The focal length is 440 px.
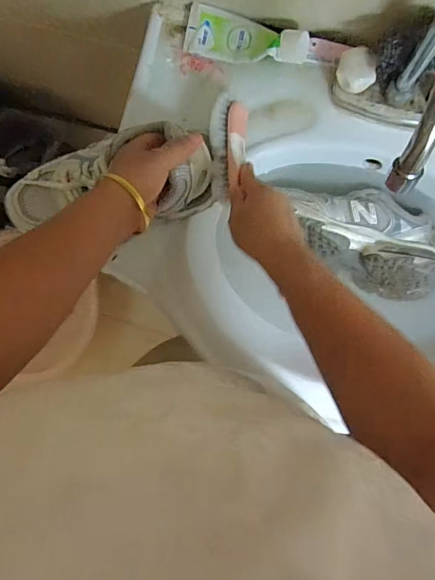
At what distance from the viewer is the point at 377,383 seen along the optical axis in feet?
1.057

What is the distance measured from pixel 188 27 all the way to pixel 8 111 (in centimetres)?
64.7

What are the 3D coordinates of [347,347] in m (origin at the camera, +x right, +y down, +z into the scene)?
(0.100, 0.044, 0.339)

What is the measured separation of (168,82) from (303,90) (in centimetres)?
16.1

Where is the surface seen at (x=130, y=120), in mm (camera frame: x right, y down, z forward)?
(-104, -203, 530)

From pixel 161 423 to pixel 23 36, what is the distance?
3.201ft

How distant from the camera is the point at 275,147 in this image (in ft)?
1.792

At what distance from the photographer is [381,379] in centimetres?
32.1

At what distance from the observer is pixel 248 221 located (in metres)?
0.405

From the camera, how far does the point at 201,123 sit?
1.732 feet

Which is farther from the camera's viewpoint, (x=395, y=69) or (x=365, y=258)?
(x=365, y=258)

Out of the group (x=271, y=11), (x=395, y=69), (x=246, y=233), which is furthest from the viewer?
(x=271, y=11)

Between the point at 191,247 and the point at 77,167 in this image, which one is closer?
the point at 77,167

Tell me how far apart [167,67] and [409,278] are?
0.380 meters

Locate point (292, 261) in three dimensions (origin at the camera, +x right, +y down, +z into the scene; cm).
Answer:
(6.2, -2.3, 36.7)

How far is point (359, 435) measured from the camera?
0.325m

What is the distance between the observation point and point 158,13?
20.62 inches

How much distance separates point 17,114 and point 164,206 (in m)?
0.738

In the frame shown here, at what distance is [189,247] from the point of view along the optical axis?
53.5 centimetres

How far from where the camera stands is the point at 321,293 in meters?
0.353

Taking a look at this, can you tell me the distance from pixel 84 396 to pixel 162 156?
0.262 m

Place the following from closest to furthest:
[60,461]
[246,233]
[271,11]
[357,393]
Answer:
[60,461], [357,393], [246,233], [271,11]

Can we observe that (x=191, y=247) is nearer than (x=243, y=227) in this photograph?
No
